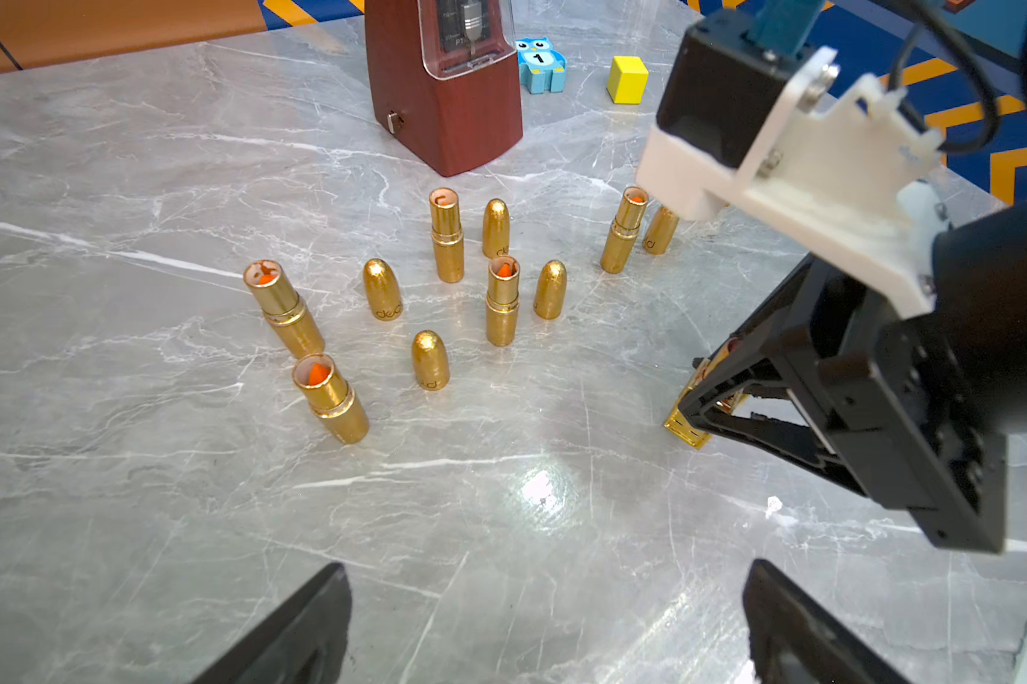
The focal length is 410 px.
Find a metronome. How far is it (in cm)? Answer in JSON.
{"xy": [447, 125], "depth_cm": 30.0}
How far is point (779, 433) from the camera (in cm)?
17.1
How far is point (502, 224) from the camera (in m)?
0.270
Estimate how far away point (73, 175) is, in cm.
27.7
